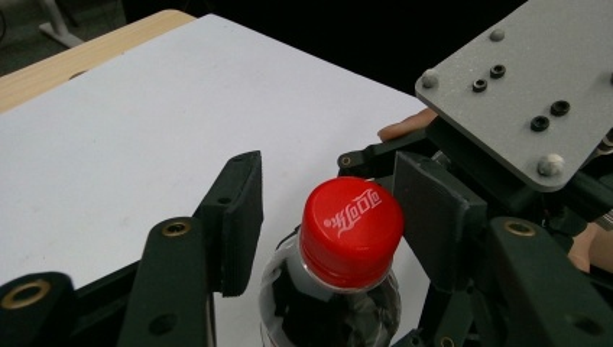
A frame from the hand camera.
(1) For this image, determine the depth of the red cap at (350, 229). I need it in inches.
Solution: Approximately 3.4in.
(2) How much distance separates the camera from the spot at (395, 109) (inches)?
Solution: Approximately 18.3in.
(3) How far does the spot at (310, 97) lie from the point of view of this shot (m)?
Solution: Approximately 0.452m.
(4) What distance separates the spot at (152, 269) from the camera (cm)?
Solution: Approximately 5.9cm.
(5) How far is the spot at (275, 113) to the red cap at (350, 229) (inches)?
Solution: Approximately 13.7in.
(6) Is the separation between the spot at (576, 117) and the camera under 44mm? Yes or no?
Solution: No.
